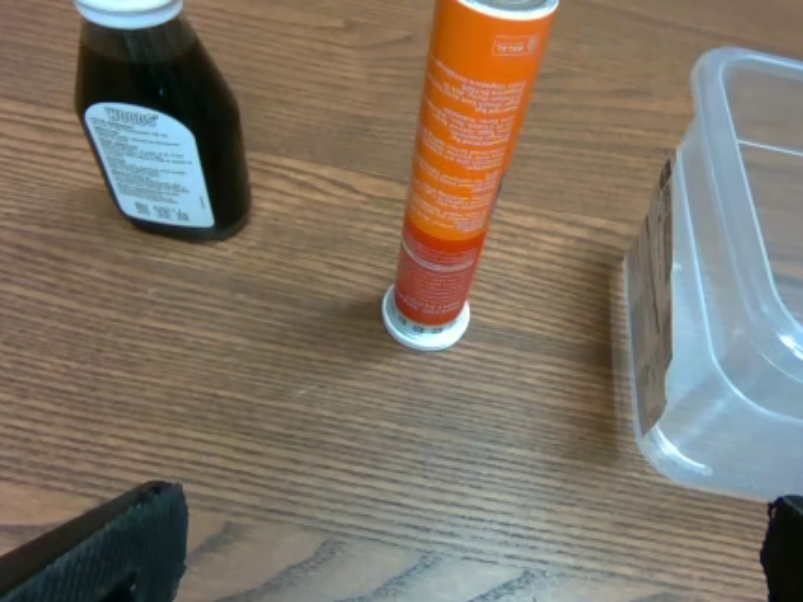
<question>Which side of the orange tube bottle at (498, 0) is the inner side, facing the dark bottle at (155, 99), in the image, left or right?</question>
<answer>Left</answer>
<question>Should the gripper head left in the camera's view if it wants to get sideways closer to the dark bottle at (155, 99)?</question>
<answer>Yes</answer>
